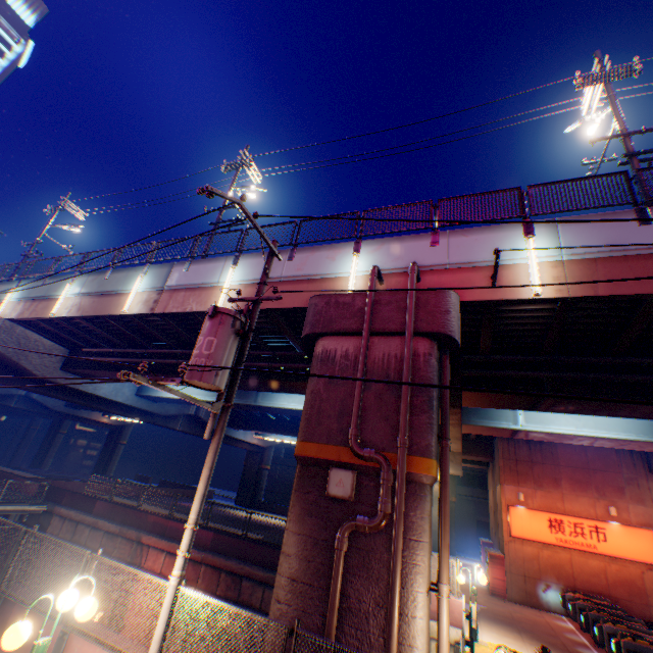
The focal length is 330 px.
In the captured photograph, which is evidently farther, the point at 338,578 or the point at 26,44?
the point at 26,44

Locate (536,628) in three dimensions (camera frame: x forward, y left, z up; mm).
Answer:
(14008, -8996, -12935)

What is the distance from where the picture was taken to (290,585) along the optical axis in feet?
21.9

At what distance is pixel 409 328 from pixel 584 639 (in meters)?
16.7

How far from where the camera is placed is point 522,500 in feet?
64.2

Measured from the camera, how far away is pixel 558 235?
884 centimetres

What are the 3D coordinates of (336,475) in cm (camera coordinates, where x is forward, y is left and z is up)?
(716, -21, -328)

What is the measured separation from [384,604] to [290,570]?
6.47 ft

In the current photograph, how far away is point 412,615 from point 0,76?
7753 centimetres

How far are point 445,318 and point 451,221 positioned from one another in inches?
117

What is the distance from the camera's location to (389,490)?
6586 millimetres

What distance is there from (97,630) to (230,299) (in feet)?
23.5

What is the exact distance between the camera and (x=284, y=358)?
14289 mm

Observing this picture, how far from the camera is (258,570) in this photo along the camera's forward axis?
1512 cm

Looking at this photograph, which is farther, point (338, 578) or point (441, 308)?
point (441, 308)

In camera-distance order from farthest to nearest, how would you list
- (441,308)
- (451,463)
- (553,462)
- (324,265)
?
(451,463) → (553,462) → (324,265) → (441,308)

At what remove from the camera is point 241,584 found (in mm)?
15281

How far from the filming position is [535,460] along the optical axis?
20250 millimetres

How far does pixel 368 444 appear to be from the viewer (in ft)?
24.1

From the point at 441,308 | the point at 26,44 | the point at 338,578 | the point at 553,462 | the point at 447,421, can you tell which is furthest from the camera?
the point at 26,44

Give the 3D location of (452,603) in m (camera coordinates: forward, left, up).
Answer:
(12.59, -4.86, -10.69)

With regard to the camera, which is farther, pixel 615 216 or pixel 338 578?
pixel 615 216

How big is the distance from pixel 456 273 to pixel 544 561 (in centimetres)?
1882
